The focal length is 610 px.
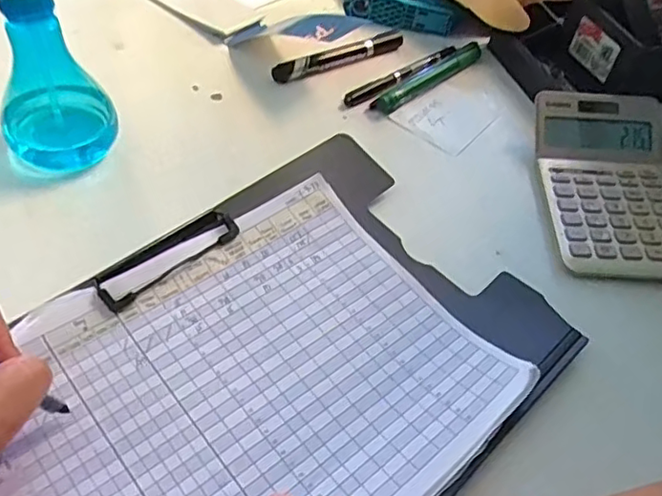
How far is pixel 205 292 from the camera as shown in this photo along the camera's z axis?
0.392 m

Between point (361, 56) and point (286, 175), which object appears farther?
point (361, 56)

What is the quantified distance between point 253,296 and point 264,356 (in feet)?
0.143

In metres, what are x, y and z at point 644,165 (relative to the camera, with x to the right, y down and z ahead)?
(0.260, -0.069, 0.495)

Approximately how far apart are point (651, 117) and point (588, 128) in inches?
2.02

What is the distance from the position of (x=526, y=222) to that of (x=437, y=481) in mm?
220

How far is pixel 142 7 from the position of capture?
0.585m

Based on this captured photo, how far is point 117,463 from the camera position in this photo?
325mm

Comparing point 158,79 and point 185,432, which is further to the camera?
point 158,79

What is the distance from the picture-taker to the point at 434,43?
0.606 m

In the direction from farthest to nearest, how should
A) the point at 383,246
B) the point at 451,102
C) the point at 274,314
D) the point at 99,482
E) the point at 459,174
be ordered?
1. the point at 451,102
2. the point at 459,174
3. the point at 383,246
4. the point at 274,314
5. the point at 99,482

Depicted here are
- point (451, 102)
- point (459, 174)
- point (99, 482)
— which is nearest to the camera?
point (99, 482)

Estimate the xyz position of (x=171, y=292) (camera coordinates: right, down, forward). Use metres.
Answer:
(-0.100, 0.028, 0.389)

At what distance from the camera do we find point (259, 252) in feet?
1.361

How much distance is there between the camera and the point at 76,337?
1.188 feet

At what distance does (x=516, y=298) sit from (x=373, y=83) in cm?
23.9

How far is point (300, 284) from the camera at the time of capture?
1.330 feet

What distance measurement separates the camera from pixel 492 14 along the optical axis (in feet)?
1.832

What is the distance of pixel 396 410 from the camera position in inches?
14.01

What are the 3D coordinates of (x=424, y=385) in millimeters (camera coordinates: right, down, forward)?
(57, 83, 366)

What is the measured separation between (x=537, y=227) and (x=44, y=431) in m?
0.352

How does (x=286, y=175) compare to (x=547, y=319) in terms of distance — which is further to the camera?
(x=286, y=175)

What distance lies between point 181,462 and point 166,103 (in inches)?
11.85
